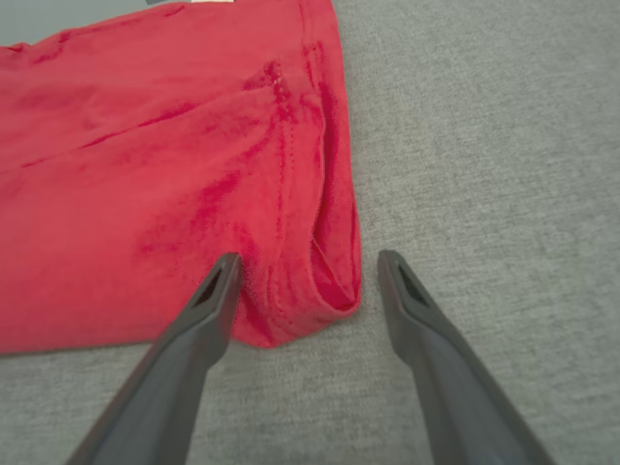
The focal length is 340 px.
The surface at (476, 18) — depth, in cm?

16.7

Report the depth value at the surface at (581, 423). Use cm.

8.2

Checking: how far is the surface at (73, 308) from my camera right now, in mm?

105

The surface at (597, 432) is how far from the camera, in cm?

8.1

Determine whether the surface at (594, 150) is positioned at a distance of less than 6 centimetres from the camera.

no

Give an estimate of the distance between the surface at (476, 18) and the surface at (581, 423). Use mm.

173

